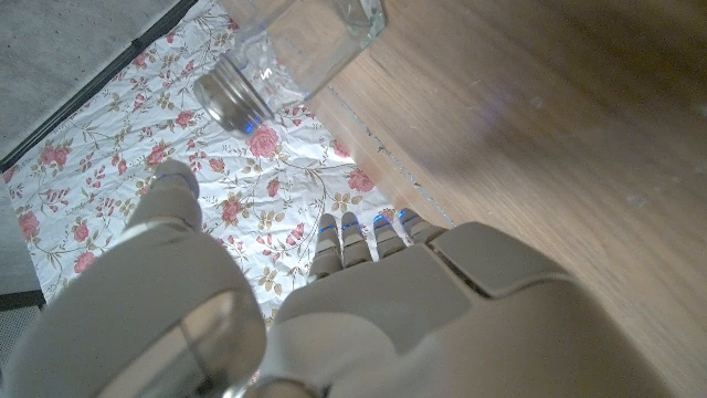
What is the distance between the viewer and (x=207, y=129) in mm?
650

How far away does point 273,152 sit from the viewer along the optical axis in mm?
615

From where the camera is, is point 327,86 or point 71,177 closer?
point 327,86

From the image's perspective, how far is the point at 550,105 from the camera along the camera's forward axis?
0.088 m

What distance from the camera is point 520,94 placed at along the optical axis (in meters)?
0.095

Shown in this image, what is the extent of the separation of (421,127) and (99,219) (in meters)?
0.853

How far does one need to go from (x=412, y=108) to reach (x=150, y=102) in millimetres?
825

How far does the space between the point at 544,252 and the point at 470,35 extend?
5.17 inches

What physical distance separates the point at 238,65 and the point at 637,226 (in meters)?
0.175

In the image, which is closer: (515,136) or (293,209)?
(515,136)

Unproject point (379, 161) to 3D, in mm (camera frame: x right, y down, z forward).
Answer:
(46, -58, 365)

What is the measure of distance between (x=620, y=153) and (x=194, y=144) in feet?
2.483

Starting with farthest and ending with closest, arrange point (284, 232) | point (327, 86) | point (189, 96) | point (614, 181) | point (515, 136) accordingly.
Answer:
point (189, 96), point (284, 232), point (327, 86), point (515, 136), point (614, 181)

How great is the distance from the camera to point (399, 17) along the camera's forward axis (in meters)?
0.123

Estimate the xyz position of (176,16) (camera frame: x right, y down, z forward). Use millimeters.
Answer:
(-522, -527, 751)

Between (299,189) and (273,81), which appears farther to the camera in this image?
(299,189)

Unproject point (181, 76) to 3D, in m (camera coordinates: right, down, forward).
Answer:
(-0.468, -0.330, 0.695)

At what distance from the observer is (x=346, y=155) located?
0.578 meters

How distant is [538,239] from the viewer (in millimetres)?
152

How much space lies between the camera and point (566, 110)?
3.33 inches

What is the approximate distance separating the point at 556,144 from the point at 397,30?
91mm

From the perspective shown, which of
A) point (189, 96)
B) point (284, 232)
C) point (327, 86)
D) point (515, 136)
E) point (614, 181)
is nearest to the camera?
point (614, 181)

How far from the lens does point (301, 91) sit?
0.426ft
